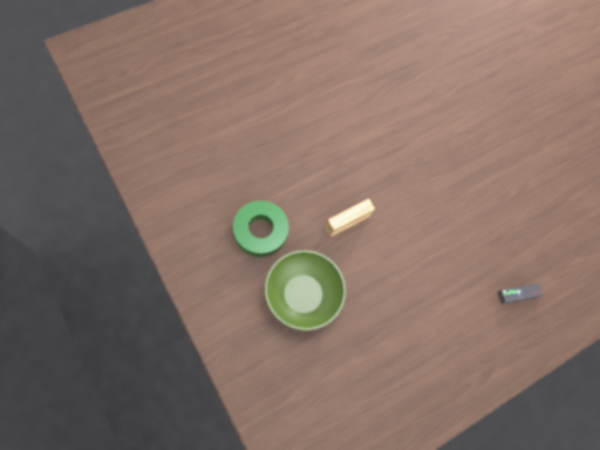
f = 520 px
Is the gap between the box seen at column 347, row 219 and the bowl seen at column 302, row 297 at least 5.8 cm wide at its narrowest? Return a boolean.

False

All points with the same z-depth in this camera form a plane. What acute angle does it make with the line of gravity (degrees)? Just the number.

70

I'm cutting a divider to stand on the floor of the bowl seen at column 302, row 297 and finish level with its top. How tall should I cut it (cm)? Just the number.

2.7

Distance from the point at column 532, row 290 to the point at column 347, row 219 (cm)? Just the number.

25.2

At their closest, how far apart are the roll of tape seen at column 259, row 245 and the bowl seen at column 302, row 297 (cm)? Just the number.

1.7

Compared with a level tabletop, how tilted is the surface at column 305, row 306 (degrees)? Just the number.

2

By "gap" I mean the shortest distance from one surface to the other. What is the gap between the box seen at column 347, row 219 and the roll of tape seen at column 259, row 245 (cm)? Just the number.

4.9

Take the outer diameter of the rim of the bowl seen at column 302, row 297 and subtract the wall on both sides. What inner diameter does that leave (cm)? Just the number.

9.2

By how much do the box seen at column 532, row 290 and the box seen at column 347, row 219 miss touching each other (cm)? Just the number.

18.9

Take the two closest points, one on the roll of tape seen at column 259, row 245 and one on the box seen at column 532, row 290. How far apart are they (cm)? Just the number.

27.9

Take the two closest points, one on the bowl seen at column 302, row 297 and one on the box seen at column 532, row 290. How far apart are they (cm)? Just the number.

20.3

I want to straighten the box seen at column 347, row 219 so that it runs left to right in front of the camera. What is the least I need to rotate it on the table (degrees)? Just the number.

29

